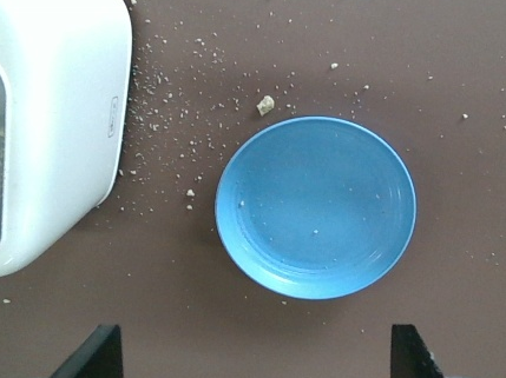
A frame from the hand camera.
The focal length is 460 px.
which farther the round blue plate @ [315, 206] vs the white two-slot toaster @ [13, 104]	The round blue plate
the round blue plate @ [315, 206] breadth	20 cm
